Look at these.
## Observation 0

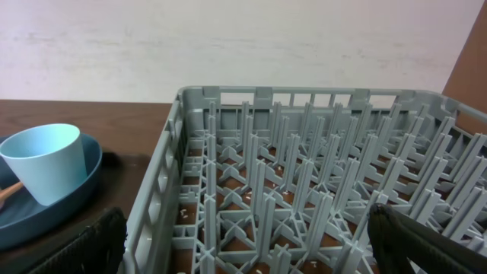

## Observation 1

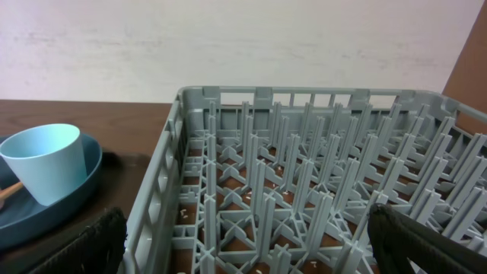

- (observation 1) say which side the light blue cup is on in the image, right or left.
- left
